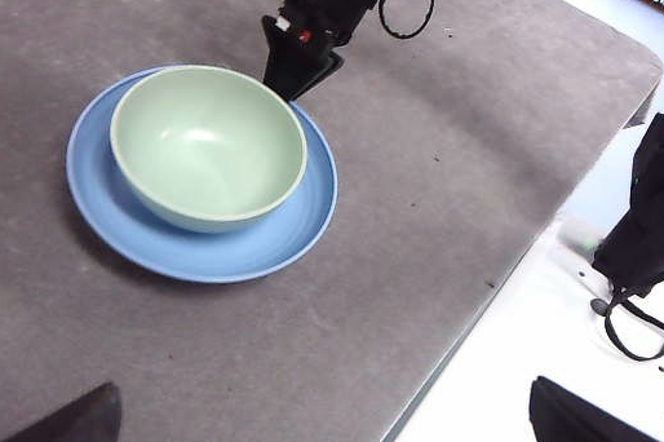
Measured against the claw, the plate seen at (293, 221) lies left.
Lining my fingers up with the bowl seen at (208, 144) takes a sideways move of 103 millimeters left.
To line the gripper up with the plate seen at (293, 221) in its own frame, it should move 29 millimeters left and 73 millimeters down.
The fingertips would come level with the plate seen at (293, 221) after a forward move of 359 millimeters.
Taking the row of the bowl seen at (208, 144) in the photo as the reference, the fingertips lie below it.
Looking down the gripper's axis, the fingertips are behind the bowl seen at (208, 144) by 397 millimeters.
